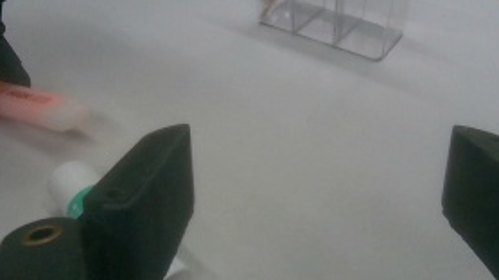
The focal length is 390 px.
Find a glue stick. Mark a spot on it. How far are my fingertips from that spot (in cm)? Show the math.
Where the fingertips would meet: pixel (313, 152), depth: about 11.2 cm
Glue stick: pixel (36, 108), depth: about 24.9 cm
Ahead = object depth - fingertip depth = 24.9 - 11.2 = 13.7 cm
Right of the fingertips: about -16.7 cm
Down from the fingertips: about -1.8 cm
Distance = sqrt(ahead^2 + right^2 + down^2) = sqrt(13.7^2 + (-16.7)^2 + (-1.8)^2) = 21.7 cm
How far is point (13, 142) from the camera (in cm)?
26.2
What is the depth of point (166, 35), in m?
0.362
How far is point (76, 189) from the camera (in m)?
0.203
